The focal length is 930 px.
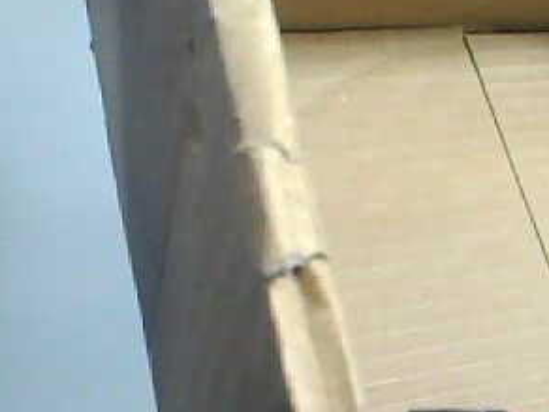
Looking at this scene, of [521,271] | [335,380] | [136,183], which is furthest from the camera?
[521,271]

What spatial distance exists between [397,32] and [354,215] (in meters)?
0.074

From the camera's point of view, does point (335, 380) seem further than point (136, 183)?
No

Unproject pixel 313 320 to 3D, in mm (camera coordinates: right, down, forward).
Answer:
(4, 11, 91)

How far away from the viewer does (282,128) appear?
101mm

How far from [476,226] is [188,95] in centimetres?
23.5

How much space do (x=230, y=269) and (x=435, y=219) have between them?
0.239 metres

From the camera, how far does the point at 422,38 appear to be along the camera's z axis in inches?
14.25

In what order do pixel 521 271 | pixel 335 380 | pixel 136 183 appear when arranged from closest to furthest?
1. pixel 335 380
2. pixel 136 183
3. pixel 521 271

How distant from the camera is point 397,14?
1.155ft

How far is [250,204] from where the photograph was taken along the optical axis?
0.098 m

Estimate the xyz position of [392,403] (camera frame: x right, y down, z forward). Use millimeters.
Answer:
(41, 68, 318)

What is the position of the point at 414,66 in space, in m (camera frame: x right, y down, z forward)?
(0.054, -0.054, 0.355)

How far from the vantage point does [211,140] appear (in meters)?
0.107

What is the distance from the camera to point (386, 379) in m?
0.320

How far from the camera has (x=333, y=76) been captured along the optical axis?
0.351 metres

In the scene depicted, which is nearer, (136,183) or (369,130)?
(136,183)

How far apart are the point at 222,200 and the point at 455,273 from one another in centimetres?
23.3

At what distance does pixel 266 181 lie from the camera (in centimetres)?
9.7

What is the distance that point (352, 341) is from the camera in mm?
339

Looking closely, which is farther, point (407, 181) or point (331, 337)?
point (407, 181)

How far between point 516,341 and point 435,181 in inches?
2.54

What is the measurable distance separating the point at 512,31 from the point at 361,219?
10.7 centimetres
